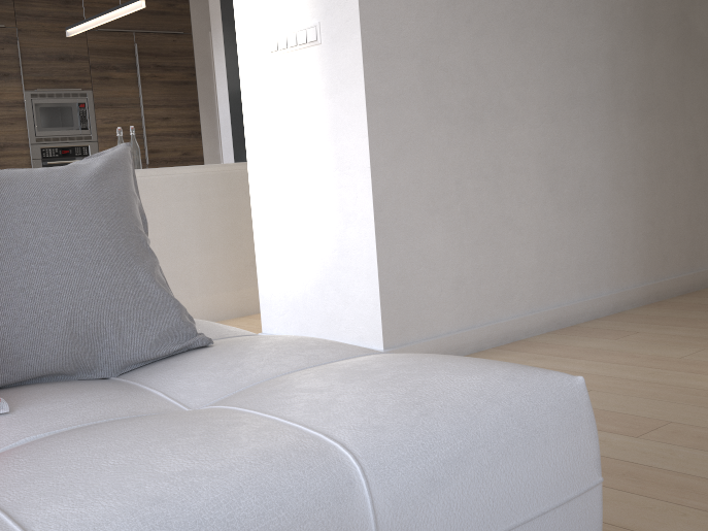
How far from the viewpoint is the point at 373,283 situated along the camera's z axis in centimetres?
334

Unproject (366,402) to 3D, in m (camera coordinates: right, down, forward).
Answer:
(0.02, 0.20, 1.31)

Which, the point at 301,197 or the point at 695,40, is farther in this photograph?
the point at 695,40

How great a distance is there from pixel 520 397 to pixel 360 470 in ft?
1.12

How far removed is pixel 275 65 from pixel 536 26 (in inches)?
44.3

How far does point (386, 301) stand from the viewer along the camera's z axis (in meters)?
3.35

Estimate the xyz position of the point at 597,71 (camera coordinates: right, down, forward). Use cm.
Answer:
(109, -87, 418)

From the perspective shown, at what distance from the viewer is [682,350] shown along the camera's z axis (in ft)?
11.3

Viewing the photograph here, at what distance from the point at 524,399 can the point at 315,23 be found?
2317 millimetres

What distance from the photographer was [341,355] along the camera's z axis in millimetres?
1692

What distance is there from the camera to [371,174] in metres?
3.28

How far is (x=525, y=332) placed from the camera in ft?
12.7

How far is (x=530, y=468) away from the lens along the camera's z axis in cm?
135

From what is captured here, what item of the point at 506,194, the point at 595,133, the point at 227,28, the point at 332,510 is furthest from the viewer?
the point at 227,28

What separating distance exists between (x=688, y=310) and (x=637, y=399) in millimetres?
1587

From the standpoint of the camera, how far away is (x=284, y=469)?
110cm

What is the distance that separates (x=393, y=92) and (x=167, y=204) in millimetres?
1800

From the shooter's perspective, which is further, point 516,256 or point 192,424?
point 516,256

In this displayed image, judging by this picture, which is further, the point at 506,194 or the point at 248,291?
the point at 248,291

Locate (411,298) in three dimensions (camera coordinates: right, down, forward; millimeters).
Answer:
(215, 124, 3432)

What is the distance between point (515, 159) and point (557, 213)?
0.36 metres

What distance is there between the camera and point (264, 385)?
4.86ft

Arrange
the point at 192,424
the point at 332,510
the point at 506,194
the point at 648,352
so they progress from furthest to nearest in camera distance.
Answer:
the point at 506,194, the point at 648,352, the point at 192,424, the point at 332,510
